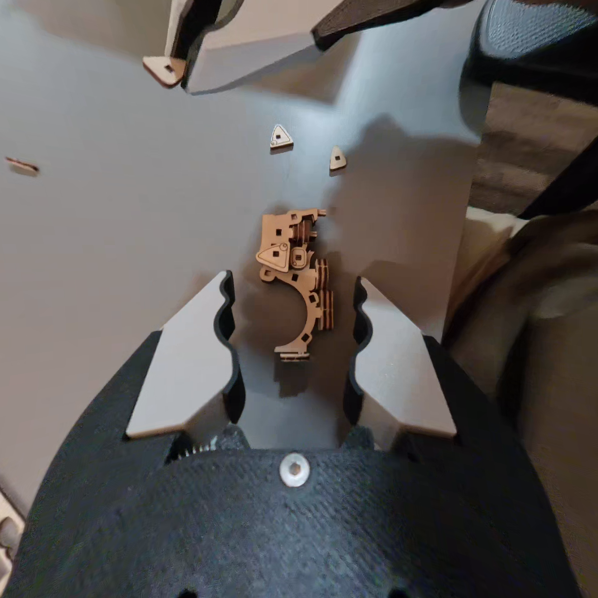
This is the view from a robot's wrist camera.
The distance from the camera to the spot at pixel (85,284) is 16.1 cm.
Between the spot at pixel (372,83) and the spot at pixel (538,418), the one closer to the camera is the spot at pixel (538,418).
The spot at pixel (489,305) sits 16.2 cm from the camera.
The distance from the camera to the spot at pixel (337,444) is 14.1 cm.
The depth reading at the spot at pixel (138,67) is 19.2 cm.
